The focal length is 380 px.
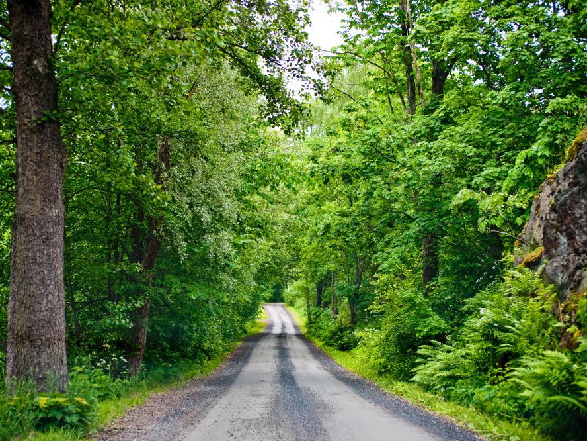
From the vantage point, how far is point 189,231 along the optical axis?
9.18 metres

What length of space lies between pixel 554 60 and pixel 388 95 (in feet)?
23.5

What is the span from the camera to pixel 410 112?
13379 mm

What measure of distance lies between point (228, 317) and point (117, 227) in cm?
702

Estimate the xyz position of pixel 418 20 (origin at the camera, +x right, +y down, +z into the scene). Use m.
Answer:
(3.44, -5.52, 10.50)

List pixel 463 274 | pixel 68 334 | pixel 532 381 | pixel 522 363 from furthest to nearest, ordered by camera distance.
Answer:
pixel 463 274 → pixel 68 334 → pixel 522 363 → pixel 532 381

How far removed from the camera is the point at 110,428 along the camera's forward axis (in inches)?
217

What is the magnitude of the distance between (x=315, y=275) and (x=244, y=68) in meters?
20.8

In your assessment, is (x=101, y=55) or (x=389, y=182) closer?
(x=101, y=55)

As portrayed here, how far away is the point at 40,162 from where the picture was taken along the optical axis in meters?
5.38

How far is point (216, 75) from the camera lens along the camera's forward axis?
9.69m

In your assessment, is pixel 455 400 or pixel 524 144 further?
pixel 524 144

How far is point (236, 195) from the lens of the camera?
10374mm

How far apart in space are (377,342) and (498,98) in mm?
7425

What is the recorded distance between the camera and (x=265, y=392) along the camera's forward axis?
880cm

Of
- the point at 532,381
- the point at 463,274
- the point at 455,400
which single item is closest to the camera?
the point at 532,381

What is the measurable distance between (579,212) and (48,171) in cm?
787

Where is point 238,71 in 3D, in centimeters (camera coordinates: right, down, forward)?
(-147, -393, 997)

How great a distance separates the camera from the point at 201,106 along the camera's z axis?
9.28 meters

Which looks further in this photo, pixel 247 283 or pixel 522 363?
pixel 247 283

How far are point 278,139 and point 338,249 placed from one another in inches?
368

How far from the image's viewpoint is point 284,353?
62.1 feet

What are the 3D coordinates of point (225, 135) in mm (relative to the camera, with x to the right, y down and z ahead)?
(-1714, -2144, 9499)
